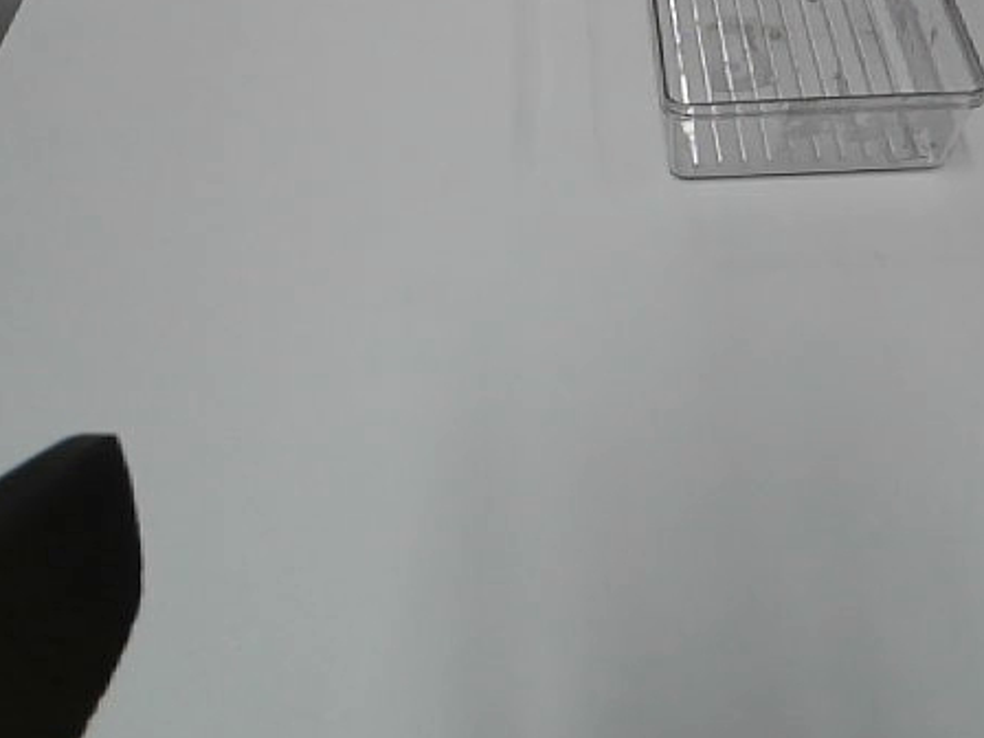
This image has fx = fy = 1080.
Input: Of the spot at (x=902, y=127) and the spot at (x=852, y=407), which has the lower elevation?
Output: It's the spot at (x=852, y=407).
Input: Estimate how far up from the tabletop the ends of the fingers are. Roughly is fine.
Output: I'd estimate 243 millimeters.
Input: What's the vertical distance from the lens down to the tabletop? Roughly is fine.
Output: The camera is at 356 millimeters.
